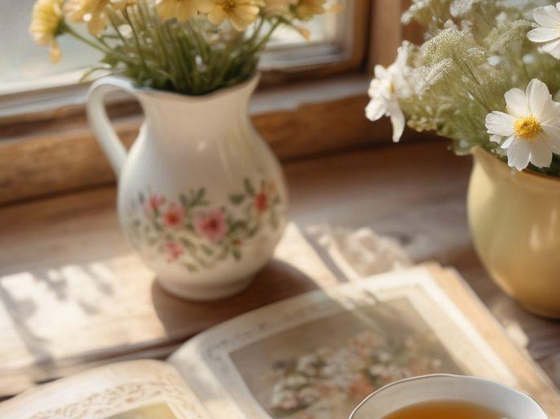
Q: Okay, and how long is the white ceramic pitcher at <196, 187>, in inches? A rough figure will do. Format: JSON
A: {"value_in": 5}
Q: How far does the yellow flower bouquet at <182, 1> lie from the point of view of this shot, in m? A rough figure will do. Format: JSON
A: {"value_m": 0.82}
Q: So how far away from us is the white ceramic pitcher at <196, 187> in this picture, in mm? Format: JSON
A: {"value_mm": 893}
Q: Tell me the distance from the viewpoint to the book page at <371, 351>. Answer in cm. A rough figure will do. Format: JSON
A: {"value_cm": 89}
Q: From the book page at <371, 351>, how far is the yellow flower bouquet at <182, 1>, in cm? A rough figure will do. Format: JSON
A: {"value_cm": 22}
